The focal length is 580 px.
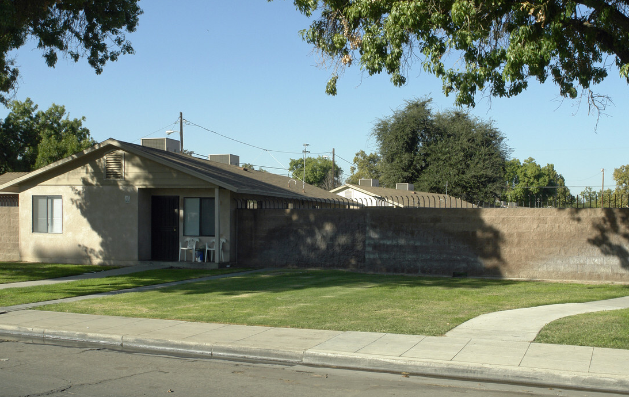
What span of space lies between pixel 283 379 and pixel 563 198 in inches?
475

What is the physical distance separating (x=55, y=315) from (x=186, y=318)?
106 inches

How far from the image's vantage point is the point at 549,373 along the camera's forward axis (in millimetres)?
6963

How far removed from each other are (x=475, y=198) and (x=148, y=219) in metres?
31.9

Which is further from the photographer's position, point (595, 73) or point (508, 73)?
point (595, 73)

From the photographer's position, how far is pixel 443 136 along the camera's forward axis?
4973 cm

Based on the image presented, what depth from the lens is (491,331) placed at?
30.5 ft

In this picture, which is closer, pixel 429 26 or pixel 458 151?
pixel 429 26

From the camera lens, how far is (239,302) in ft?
41.5

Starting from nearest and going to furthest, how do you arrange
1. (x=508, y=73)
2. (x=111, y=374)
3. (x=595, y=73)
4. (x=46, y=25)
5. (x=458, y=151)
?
(x=111, y=374) < (x=508, y=73) < (x=595, y=73) < (x=46, y=25) < (x=458, y=151)

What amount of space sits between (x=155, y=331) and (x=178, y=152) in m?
20.0

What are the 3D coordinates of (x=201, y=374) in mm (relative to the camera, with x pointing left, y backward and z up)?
(1446, -7415, -2251)

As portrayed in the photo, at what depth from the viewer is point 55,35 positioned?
19.6 metres

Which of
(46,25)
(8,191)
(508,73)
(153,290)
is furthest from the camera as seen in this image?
(8,191)

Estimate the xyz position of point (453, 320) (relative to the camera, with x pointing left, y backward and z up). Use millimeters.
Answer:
(-2467, -10198, -2155)

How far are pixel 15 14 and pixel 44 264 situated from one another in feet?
30.0

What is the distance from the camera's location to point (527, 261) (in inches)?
655

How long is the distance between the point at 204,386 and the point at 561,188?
45.1 feet

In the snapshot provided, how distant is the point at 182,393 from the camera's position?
649 cm

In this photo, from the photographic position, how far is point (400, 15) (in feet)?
36.1

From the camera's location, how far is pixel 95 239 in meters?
21.8

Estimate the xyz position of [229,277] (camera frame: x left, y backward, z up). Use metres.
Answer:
(2.59, -17.65, -2.41)

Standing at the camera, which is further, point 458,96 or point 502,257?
point 502,257
